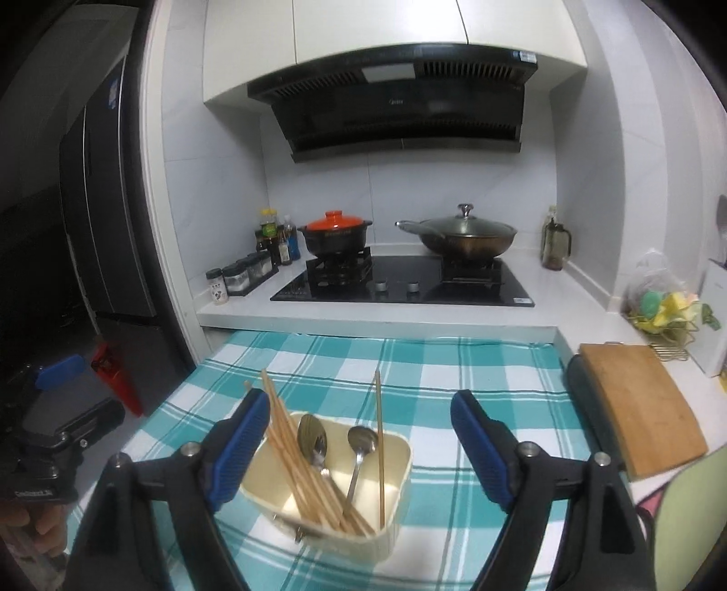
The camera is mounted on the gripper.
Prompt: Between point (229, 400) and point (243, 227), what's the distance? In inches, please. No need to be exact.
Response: 29 inches

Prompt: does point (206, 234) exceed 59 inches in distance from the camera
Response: nope

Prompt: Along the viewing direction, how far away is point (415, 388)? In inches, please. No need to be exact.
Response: 20 inches

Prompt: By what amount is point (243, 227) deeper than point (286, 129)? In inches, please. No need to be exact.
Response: 6 inches

